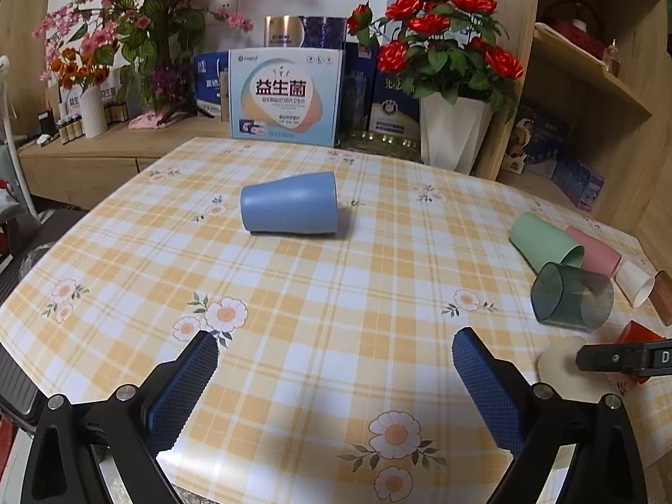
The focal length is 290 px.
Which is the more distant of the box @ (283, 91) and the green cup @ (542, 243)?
box
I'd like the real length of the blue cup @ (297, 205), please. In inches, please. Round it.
4
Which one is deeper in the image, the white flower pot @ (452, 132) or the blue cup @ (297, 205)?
white flower pot
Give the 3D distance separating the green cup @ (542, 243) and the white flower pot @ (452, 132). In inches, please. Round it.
12
